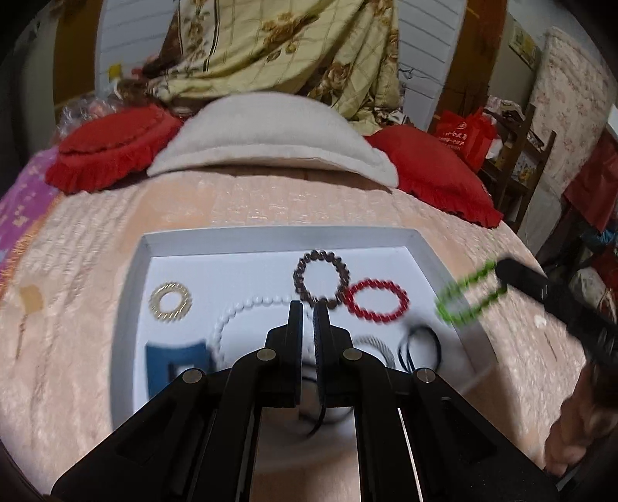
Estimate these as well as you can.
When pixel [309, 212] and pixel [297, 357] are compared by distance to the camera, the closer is pixel [297, 357].
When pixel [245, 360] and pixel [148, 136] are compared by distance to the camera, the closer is pixel [245, 360].
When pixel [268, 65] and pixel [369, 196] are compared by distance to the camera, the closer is pixel [369, 196].
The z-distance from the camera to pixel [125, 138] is 28.7 cm.
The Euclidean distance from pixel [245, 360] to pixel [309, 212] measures 27.4 cm.
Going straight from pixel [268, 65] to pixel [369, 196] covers 66.8 cm.
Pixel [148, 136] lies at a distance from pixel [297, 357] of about 43.1 cm.
